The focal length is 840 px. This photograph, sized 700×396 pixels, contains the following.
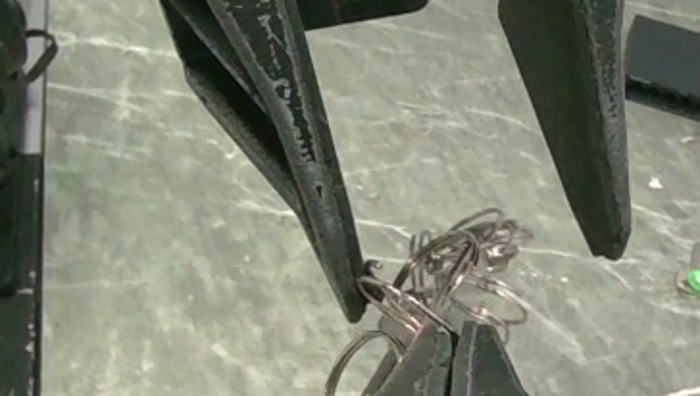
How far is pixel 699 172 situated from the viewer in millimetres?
641

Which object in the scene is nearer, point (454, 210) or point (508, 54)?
point (454, 210)

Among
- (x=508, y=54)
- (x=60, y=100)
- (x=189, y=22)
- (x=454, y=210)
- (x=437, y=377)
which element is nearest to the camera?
(x=437, y=377)

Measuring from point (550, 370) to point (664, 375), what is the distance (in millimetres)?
76

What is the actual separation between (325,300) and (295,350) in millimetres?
41

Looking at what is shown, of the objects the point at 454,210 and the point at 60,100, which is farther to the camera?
the point at 60,100

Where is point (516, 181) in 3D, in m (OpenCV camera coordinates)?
(0.126, -0.012, 0.617)

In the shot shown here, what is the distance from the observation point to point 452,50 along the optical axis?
72.3cm

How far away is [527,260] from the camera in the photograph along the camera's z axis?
22.22 inches

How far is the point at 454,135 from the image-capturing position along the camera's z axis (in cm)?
64.5

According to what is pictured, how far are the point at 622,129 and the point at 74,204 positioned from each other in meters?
0.47

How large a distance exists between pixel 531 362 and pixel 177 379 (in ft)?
0.68

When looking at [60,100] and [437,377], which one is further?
[60,100]

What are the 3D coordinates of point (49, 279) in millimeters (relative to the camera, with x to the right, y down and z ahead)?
(-174, 49, 527)

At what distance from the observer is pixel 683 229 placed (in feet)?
1.96

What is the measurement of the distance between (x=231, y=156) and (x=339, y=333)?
0.543 ft

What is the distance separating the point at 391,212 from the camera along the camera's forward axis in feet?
1.92

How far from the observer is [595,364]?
508mm

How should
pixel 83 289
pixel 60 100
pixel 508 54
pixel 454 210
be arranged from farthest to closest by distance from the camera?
pixel 508 54 → pixel 60 100 → pixel 454 210 → pixel 83 289

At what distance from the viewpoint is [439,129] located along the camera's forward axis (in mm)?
648

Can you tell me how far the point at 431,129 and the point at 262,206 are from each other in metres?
0.15

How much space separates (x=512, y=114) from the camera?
2.204 feet

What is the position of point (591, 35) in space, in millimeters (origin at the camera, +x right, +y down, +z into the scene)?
(44, -30, 149)
